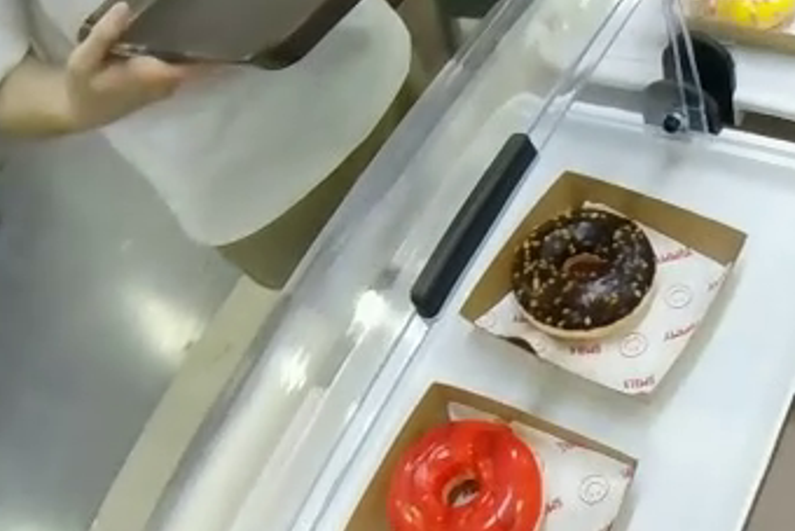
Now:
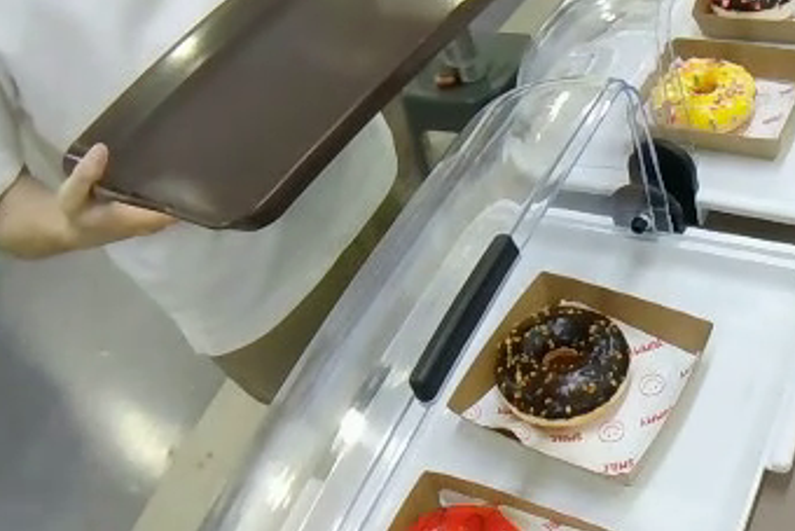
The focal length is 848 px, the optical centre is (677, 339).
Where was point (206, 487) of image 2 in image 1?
[222, 379]
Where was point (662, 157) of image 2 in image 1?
[699, 52]
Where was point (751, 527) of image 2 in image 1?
[777, 456]
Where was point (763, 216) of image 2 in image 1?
out of view
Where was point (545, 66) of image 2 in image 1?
out of view
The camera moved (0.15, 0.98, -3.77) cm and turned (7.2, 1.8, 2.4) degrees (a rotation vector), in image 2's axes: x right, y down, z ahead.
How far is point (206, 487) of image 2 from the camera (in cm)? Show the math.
In image 1: (222, 379)
Lens distortion: too large to triangulate
Estimated depth ≈ 157.9 cm
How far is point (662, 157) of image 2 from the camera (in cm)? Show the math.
In image 1: (699, 52)
Lens distortion: too large to triangulate
Estimated depth ≈ 62.4 cm
